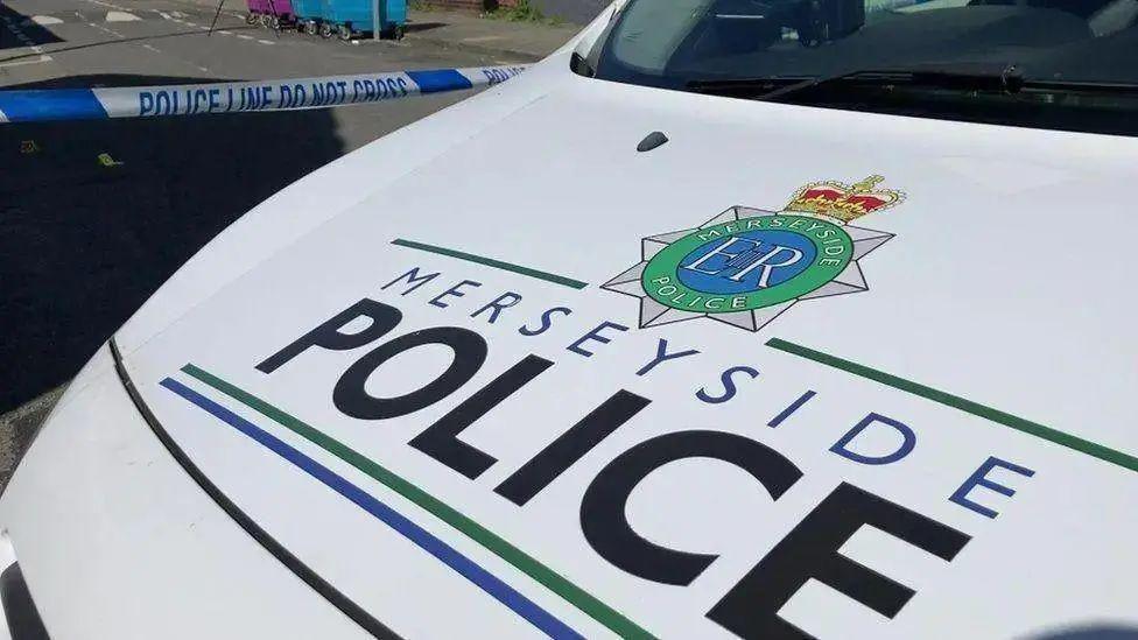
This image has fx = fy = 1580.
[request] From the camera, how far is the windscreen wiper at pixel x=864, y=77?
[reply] about 89.5 inches
